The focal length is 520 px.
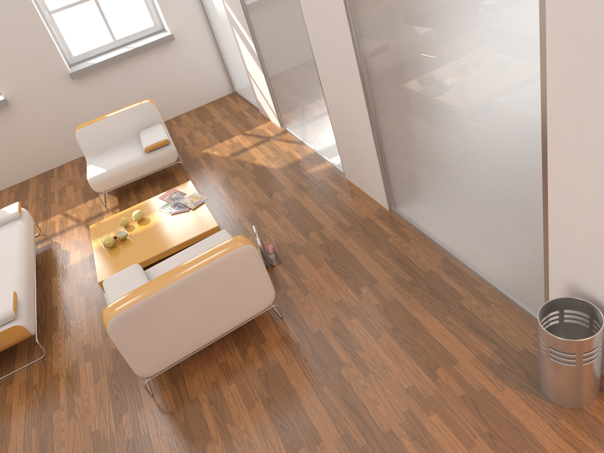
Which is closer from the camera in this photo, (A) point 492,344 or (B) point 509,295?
(A) point 492,344

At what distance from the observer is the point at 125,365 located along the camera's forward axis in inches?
132

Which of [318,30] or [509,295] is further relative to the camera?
[318,30]

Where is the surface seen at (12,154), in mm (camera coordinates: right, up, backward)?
(-3580, 885, -6459)

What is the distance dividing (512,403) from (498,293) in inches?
28.6

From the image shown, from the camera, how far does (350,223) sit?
393cm

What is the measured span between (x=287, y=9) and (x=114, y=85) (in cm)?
340

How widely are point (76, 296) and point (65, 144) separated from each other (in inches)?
126

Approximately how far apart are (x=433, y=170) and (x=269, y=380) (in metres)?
1.53

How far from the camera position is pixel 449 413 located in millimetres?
2469

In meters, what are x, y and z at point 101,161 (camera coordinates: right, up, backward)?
(-2.08, 0.68, -5.42)

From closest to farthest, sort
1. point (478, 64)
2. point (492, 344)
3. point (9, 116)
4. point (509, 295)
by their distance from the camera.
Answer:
point (478, 64)
point (492, 344)
point (509, 295)
point (9, 116)

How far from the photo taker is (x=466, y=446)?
2.32 m

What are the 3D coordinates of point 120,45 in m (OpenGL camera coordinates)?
(-2.33, 2.33, -6.73)

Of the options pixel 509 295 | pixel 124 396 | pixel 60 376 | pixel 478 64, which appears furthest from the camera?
pixel 60 376

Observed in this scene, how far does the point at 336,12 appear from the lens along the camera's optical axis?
3.24 meters

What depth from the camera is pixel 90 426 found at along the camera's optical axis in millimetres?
3010

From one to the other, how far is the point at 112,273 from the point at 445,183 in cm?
254

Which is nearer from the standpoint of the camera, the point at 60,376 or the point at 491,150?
the point at 491,150

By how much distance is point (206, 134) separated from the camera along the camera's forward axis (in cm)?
621

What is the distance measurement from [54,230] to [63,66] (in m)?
2.24

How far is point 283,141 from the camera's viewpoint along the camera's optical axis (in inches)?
215

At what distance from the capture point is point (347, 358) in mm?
2898
